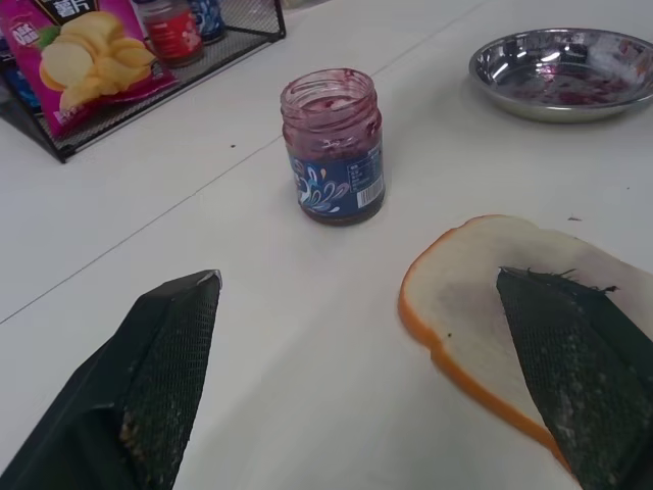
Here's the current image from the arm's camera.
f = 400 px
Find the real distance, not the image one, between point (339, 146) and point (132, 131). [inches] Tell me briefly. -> They're about 10.8in apart.
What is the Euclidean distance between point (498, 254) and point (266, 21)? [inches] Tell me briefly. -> Just about 19.4in.
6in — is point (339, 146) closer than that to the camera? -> No
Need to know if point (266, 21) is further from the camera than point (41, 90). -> Yes
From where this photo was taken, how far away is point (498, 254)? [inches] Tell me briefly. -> Approximately 8.4in.
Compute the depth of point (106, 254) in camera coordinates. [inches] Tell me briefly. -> Maybe 10.9in.
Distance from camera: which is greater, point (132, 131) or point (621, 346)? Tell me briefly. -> Point (132, 131) is further away.
